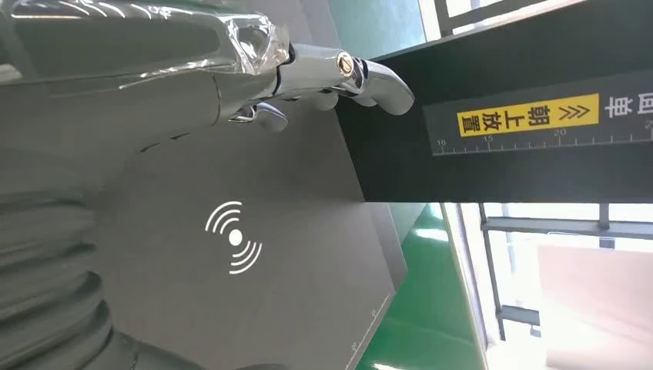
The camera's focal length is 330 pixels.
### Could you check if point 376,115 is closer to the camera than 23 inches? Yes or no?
Yes

